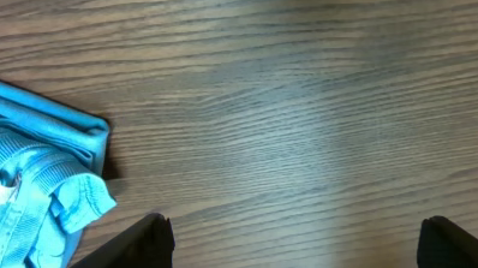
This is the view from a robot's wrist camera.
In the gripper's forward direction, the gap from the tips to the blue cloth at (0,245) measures 12cm.
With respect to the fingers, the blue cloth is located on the left.
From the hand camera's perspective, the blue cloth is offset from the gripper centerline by 13cm down.
